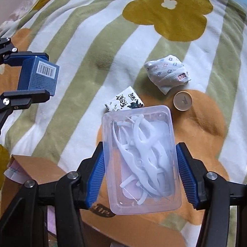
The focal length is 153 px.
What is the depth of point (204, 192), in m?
0.064
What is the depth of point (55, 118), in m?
0.290
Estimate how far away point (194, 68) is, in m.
0.312
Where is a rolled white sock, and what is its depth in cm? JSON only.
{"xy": [167, 76], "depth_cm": 26.6}
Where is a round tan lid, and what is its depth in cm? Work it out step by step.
Pixel: (182, 101)
Edges: (182, 91), (182, 111)
Apparent size = 111 - 91 = 20 px
Physical size ≈ 3.5 cm
Distance = focal length × physical size / apparent size = 153 × 3.5 / 20 = 26.8 cm
